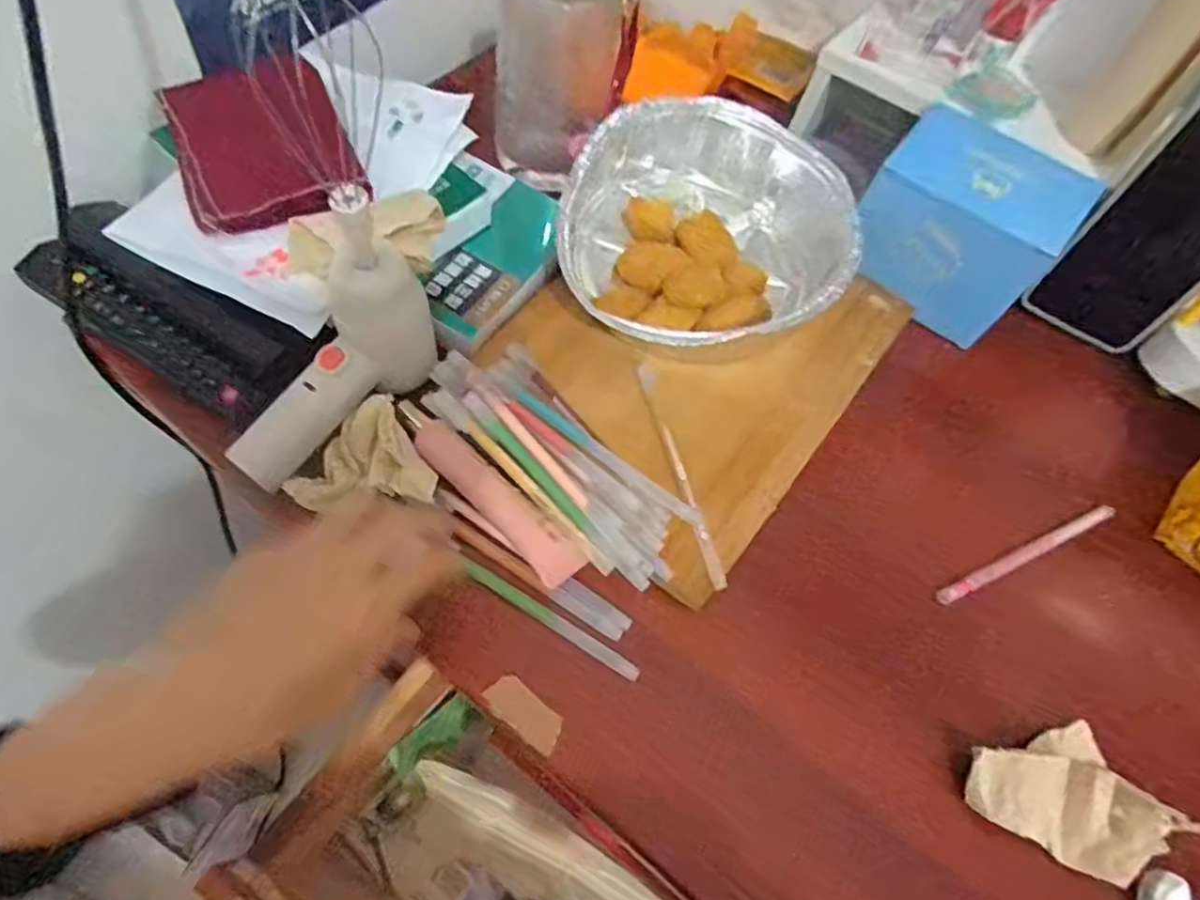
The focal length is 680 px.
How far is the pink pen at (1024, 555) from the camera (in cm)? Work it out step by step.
Edge pixels: (937, 602), (1113, 507)
Real span across the line of sight ≈ 12.0 cm
Span in pixels = sqrt((1113 - 937)^2 + (602 - 507)^2) = 200 px
Distance = focal length * real span / span in pixels = 680 * 12.0 / 200 = 40.8 cm
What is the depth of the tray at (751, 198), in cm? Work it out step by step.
Edge pixels: (555, 222), (860, 222)
Real span across the line of sight ≈ 20.0 cm
Span in pixels = 860 - 555 = 305 px
Distance = focal length * real span / span in pixels = 680 * 20.0 / 305 = 44.6 cm
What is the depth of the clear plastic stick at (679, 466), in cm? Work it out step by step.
Edge pixels: (640, 364), (721, 590)
Real span across the line of sight ≈ 14.1 cm
Span in pixels = sqrt((721 - 640)^2 + (590 - 364)^2) = 240 px
Distance = focal length * real span / span in pixels = 680 * 14.1 / 240 = 40.0 cm
